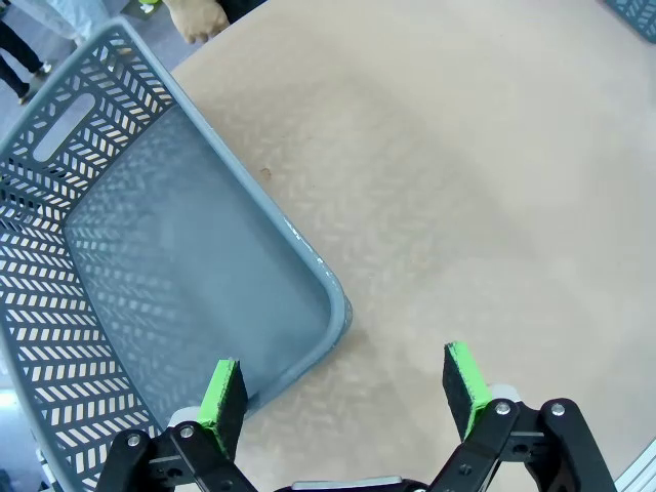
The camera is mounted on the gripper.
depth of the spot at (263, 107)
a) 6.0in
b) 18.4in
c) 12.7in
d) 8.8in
c)
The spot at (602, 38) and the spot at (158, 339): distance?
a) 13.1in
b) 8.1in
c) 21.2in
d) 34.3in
c)
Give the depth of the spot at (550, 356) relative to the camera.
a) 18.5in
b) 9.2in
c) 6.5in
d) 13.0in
b)
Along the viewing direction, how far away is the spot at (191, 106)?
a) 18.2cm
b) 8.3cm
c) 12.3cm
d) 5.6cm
a)
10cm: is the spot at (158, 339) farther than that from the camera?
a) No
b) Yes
b)
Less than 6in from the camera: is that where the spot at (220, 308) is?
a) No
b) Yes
a)
